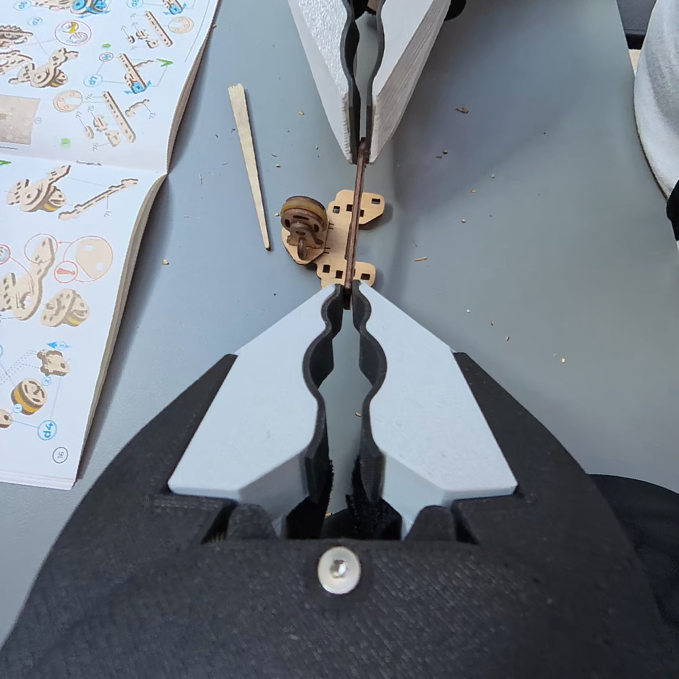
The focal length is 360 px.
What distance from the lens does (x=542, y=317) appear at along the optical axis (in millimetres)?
172

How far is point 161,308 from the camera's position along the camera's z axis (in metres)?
0.174

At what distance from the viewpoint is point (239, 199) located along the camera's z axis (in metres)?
0.187

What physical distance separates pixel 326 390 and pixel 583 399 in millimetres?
117

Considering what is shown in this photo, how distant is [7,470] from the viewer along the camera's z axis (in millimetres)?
158

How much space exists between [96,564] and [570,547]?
0.238 ft

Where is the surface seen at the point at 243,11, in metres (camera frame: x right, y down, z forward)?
(-0.060, -0.206, 0.216)

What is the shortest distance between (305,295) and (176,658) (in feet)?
0.467

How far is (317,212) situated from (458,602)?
0.451 feet

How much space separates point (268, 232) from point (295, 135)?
0.062 meters

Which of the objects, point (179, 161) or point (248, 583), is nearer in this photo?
point (248, 583)

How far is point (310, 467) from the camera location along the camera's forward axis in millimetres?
73

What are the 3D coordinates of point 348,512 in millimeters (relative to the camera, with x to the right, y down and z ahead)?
(4, 69, 151)

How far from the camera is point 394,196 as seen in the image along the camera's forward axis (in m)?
0.187

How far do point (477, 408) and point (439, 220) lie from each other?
0.432ft

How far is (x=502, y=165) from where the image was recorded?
0.191 m

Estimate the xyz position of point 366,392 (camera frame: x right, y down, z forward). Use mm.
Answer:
(13, 23, 165)

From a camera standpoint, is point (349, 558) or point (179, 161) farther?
point (179, 161)

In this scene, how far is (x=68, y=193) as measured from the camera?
0.176 m

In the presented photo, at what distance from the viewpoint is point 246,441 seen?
75 millimetres
